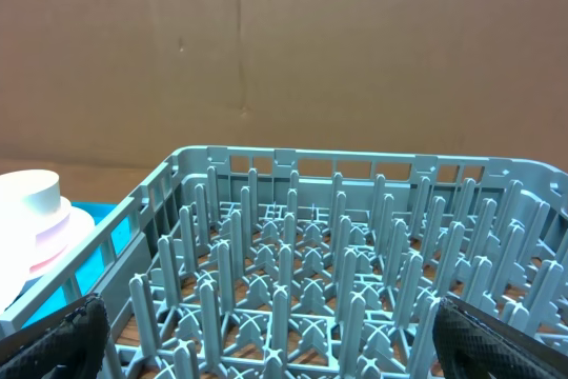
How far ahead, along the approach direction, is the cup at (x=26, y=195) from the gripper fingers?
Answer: 9.7 in
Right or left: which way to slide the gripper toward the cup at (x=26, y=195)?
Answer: left
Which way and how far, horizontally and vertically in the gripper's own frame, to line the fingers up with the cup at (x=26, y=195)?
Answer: left 10.1 in, down 3.3 in
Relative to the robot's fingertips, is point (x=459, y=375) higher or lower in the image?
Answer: lower
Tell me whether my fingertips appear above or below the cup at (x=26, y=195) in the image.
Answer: below
